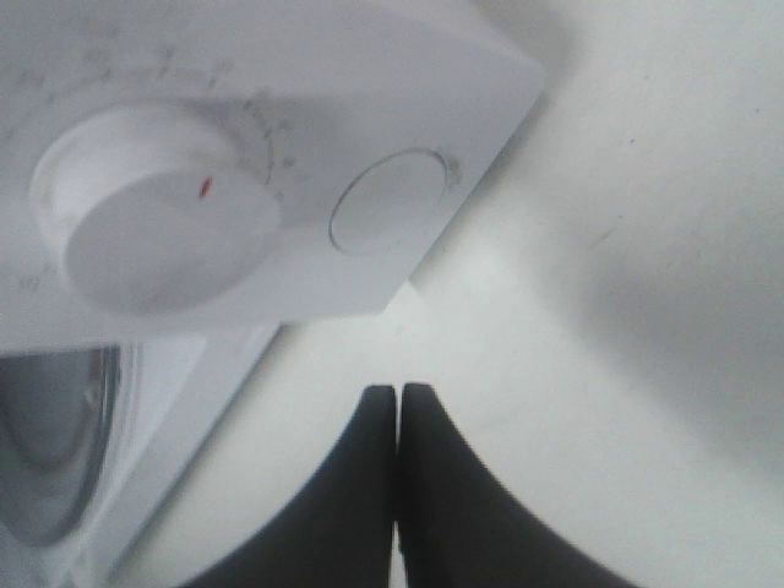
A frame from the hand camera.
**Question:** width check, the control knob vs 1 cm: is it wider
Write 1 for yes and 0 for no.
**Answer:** 1

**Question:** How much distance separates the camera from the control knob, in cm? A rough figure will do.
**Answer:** Approximately 10 cm

